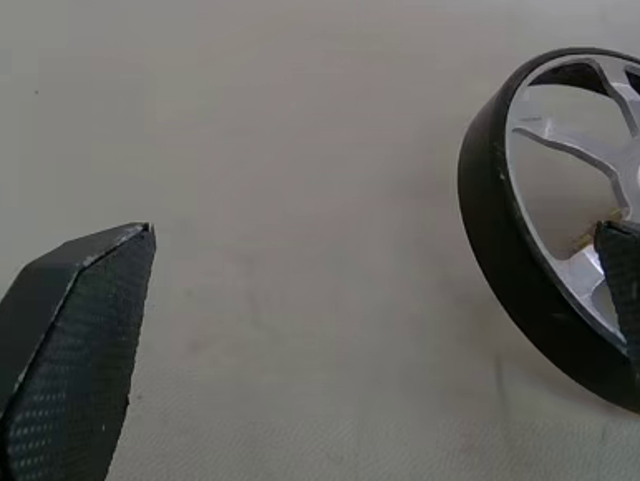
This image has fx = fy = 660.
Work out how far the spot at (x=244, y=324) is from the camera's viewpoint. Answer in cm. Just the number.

13.9

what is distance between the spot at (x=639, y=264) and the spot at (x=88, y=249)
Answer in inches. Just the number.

2.9

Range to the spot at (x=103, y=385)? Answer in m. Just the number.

0.081

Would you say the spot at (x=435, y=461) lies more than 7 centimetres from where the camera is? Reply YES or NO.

YES.

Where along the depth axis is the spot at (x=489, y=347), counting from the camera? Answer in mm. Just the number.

145

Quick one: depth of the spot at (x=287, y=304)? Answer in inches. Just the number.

5.6

